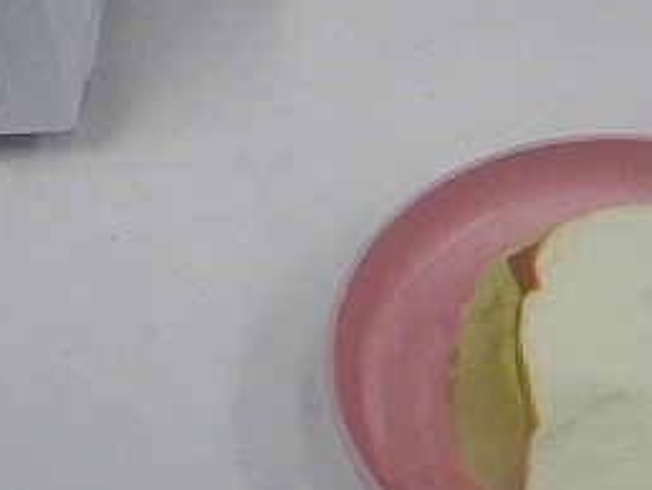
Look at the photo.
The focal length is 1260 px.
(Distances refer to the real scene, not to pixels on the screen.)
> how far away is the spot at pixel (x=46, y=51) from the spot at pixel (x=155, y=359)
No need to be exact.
13 cm.
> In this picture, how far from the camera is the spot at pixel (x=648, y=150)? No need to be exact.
48 cm.
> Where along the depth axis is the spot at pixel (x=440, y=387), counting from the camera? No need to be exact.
43 cm.
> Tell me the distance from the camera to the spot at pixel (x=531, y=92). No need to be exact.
55 cm.
